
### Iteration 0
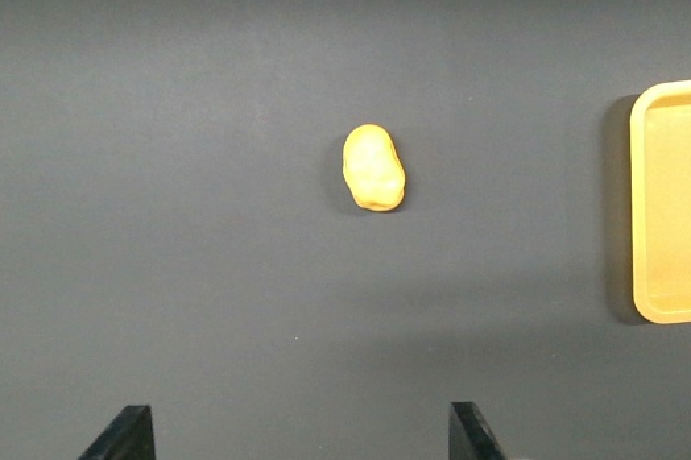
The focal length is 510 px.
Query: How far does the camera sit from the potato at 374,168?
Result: Depth: 0.546 meters.

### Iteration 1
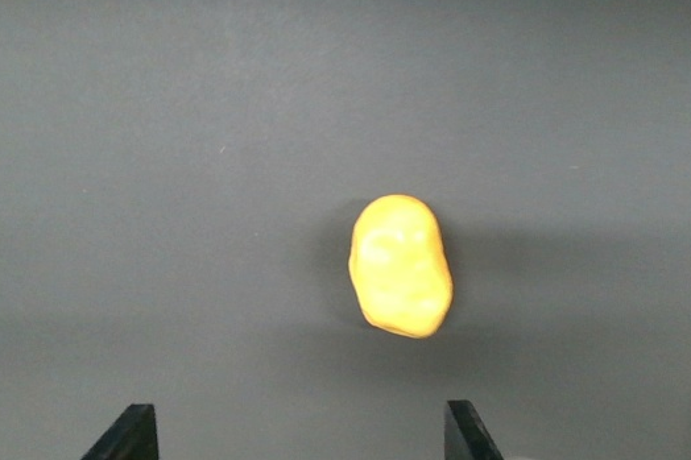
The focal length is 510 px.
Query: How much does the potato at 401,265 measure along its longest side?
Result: around 0.094 meters
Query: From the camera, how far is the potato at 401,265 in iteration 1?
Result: It's about 0.320 meters away.
